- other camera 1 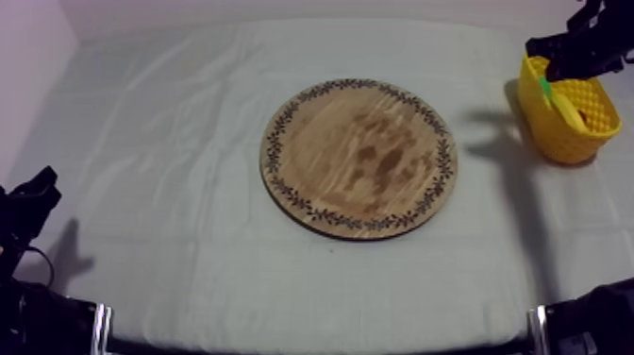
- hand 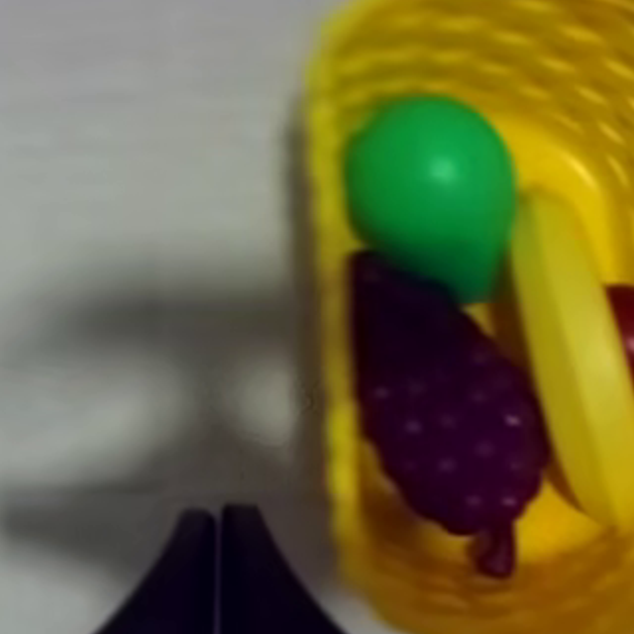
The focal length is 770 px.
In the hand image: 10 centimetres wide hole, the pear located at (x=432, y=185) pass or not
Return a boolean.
True
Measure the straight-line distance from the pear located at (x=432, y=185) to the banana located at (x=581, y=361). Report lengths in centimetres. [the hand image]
8.1 centimetres
